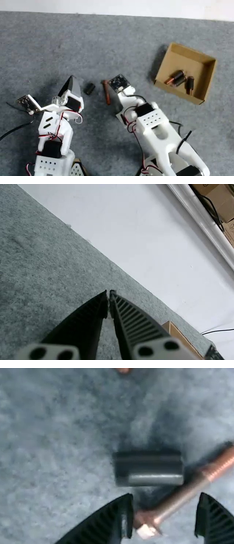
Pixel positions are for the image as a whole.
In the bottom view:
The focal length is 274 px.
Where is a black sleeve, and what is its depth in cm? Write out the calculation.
Location: (149, 468)
Endpoints: (114, 468), (184, 468)
Span in the image = 184 - 114 = 70 px
Physical span ≈ 3.4 cm
Depth = focal length · physical span / span in the image = 274 · 3.4 / 70 = 13.3 cm
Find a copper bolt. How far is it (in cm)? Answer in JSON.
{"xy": [196, 484], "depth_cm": 13.9}
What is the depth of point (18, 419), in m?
0.14
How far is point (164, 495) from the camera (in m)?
0.14
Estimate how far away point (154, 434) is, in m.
0.14
